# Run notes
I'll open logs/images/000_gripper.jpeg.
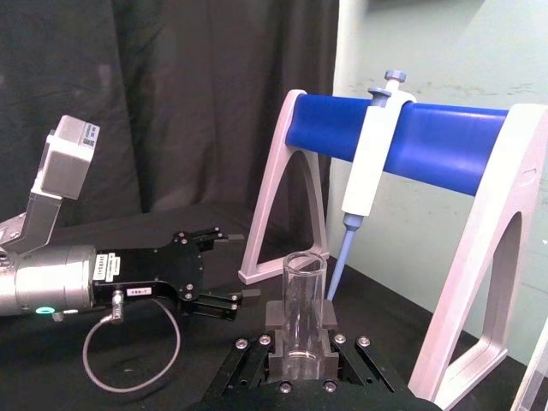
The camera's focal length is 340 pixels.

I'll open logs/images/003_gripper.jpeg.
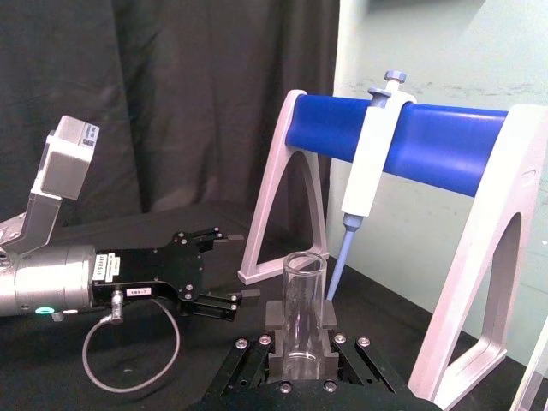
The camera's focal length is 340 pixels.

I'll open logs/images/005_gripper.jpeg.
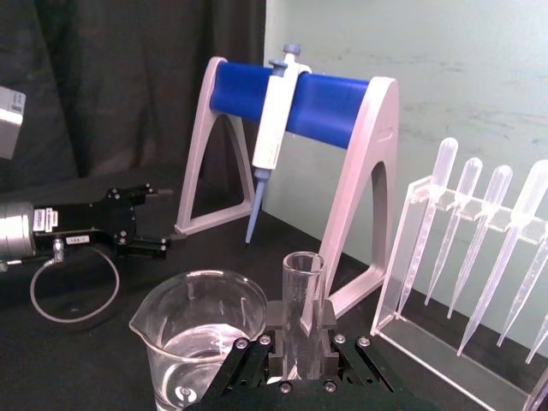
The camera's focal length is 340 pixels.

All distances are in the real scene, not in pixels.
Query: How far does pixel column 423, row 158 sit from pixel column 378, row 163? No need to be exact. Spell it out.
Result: Forty-two centimetres.
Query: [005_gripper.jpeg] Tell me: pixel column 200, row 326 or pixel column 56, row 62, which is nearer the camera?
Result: Pixel column 200, row 326.
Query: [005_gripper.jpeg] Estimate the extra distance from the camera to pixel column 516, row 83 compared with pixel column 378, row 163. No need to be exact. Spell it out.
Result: Twenty-one centimetres.
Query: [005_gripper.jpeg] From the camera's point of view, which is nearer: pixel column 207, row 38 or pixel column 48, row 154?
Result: Pixel column 48, row 154.
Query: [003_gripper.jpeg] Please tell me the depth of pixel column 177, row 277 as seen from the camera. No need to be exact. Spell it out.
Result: Thirty-one centimetres.
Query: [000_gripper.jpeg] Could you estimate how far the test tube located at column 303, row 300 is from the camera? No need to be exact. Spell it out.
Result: Fourteen centimetres.
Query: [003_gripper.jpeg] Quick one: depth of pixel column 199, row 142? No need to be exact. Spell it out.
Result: Seventy-six centimetres.
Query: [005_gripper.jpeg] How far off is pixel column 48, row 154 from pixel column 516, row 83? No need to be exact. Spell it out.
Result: Eighty-nine centimetres.
